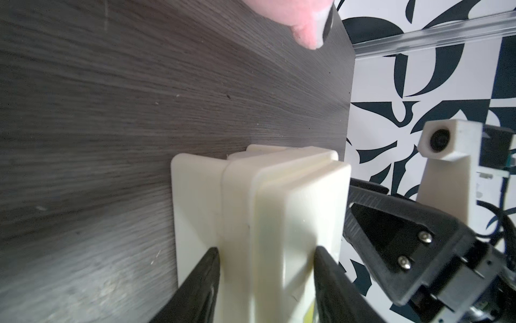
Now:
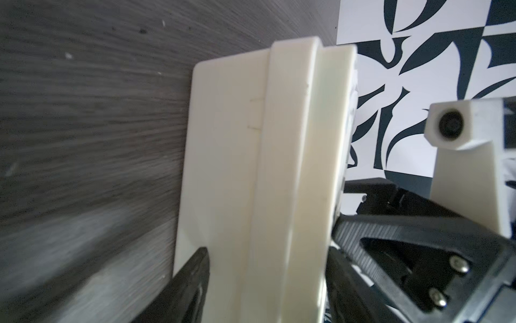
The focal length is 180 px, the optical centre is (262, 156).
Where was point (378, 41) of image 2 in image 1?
[389, 103]
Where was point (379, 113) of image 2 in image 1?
[392, 166]
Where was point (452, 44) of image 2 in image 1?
[460, 111]
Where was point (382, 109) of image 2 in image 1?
[395, 163]
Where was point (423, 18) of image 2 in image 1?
[431, 87]
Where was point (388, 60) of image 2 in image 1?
[399, 120]
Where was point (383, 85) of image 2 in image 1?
[395, 142]
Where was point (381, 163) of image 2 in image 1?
hidden
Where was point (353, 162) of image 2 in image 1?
hidden
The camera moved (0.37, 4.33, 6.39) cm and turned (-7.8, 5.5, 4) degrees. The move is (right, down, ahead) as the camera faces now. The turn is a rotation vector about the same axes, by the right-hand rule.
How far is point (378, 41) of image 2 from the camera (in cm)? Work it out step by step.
In image 1: (389, 103)
Lens distortion: small, but non-square pixels can throw off triangulation
Depth by eye ≈ 50.3 cm
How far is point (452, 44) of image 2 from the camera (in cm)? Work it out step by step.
In image 1: (460, 111)
Lens distortion: small, but non-square pixels can throw off triangulation
Depth by eye ≈ 43.8 cm
